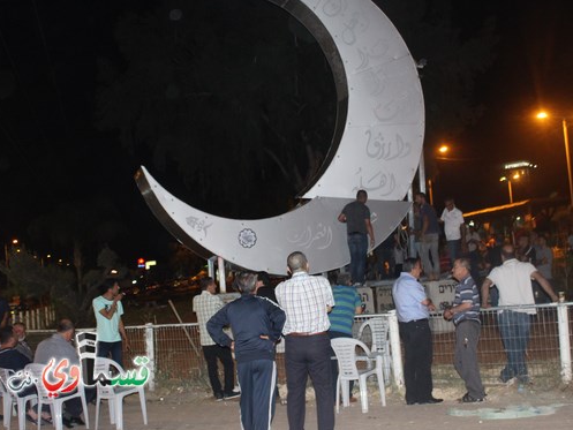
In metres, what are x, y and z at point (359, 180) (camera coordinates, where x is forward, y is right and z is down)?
(13.14, 1.26, -0.60)

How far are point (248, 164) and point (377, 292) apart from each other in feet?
42.1

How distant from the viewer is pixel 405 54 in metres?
13.5

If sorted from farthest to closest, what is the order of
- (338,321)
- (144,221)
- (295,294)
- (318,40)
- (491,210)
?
1. (144,221)
2. (491,210)
3. (318,40)
4. (338,321)
5. (295,294)

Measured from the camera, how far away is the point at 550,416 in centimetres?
754

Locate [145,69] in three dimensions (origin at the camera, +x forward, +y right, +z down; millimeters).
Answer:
(25212, -4628, -4785)

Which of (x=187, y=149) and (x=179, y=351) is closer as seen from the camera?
(x=179, y=351)

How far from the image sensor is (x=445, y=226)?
14210mm

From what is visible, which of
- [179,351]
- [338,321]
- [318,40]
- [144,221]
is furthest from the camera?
[144,221]

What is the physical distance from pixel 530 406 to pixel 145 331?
5635 mm

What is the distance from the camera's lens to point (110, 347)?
10495 millimetres

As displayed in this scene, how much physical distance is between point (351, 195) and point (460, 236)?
272 centimetres

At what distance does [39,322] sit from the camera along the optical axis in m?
22.1

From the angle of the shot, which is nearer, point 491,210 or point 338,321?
point 338,321

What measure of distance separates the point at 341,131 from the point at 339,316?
4.97 metres

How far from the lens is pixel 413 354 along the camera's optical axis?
8.62 metres

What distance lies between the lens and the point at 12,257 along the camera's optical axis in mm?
24001

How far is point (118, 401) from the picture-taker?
8.76 metres

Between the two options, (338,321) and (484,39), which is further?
(484,39)

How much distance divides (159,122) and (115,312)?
1607 cm

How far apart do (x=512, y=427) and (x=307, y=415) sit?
2544 millimetres

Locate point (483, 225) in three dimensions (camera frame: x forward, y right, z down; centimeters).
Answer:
(3286, 861, 45)

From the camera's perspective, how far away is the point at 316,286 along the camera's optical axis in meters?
7.07
